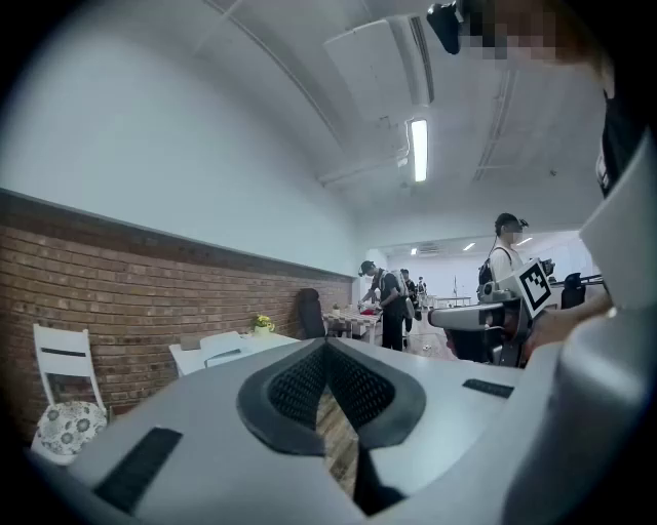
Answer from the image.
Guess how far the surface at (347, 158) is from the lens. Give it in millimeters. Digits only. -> 2113
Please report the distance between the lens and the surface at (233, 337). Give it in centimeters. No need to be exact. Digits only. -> 77
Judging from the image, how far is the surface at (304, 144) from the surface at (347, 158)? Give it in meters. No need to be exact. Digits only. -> 0.69
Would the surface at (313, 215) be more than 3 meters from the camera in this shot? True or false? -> False
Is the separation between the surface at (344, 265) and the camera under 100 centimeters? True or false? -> False
